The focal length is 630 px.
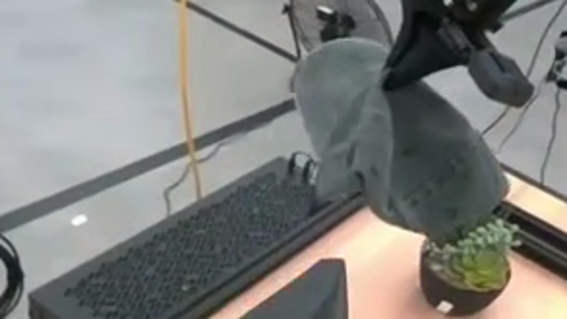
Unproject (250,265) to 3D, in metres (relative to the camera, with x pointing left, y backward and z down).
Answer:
(0.032, -0.690, 0.114)

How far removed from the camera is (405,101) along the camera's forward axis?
523 mm

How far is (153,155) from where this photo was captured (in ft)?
8.026

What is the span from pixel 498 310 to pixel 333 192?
12.62 inches

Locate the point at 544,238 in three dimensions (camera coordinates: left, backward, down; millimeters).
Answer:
(-357, -811, 109)

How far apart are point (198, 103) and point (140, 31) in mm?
726

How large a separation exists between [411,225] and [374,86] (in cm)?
12.9

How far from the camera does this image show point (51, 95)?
2.693 meters

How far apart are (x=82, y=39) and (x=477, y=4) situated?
2968 mm

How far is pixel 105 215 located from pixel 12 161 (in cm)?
41.1

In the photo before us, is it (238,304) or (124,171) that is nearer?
(238,304)

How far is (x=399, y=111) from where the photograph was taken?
523 millimetres

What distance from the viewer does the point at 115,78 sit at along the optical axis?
114.57 inches

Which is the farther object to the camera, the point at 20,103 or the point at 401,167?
the point at 20,103

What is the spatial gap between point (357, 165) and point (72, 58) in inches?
107.29

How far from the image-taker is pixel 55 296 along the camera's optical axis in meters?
1.002

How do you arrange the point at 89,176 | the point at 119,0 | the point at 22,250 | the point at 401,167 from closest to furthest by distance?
1. the point at 401,167
2. the point at 22,250
3. the point at 89,176
4. the point at 119,0

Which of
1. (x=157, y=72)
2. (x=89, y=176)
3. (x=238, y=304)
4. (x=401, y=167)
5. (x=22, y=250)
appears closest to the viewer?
(x=401, y=167)

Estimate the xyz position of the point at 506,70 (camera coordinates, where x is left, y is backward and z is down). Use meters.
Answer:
(-0.161, -0.434, -0.065)

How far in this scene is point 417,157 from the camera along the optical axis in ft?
1.695

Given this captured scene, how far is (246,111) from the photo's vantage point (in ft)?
9.489

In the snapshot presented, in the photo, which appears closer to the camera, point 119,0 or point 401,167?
point 401,167

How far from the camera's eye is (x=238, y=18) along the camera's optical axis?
148.88 inches
